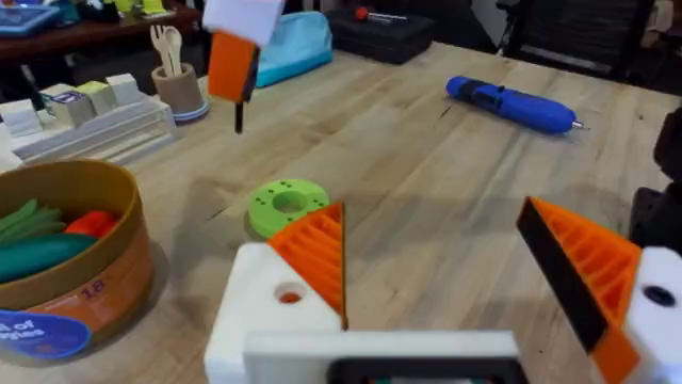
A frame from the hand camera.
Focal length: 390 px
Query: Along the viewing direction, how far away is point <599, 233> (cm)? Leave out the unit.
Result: 14.1
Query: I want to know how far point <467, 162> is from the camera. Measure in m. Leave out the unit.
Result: 0.525
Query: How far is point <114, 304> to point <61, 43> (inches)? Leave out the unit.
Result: 49.3
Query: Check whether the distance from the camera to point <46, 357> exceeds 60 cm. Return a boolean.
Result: False
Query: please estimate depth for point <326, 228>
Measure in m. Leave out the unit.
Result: 0.190
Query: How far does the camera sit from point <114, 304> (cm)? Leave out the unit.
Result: 28.7
